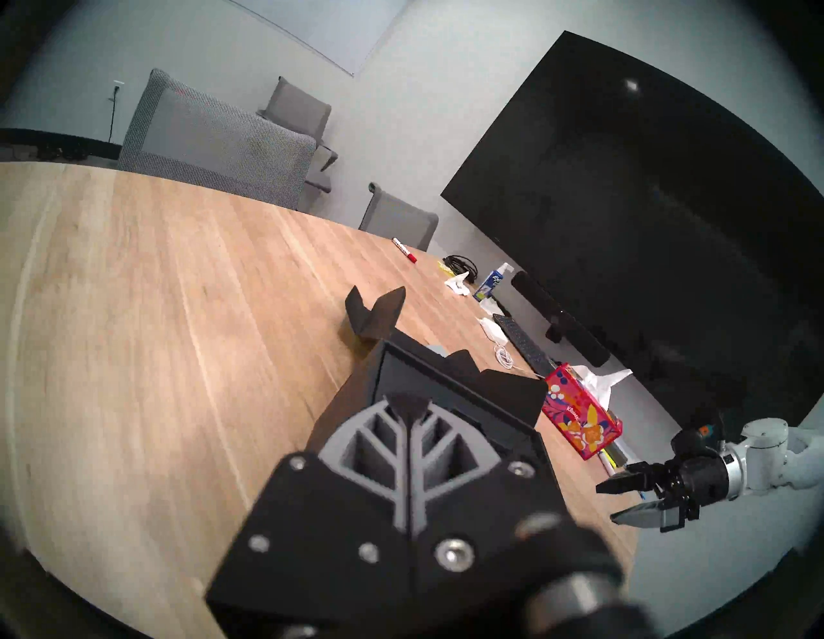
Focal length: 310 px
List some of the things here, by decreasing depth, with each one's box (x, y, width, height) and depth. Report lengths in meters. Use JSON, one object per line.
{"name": "gray mesh chair", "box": [258, 76, 80, 117], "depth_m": 1.904}
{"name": "whiteboard", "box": [232, 0, 177, 75], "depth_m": 1.847}
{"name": "coiled black cable", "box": [442, 255, 36, 29], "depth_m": 1.483}
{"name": "blue spray bottle", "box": [473, 262, 41, 40], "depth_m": 1.248}
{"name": "crumpled white tissue", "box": [444, 272, 26, 24], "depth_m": 1.199}
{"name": "gray mesh chair", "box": [359, 182, 80, 69], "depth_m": 1.139}
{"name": "black soundbar", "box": [511, 271, 99, 96], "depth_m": 1.137}
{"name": "black keyboard", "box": [493, 314, 64, 63], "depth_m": 1.071}
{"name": "coiled white cable", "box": [494, 344, 20, 25], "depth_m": 0.926}
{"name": "crumpled white tissue", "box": [571, 365, 61, 45], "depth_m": 0.811}
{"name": "colorful tissue box", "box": [542, 363, 81, 97], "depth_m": 0.756}
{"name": "gray mesh chair", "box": [118, 69, 198, 140], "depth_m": 0.596}

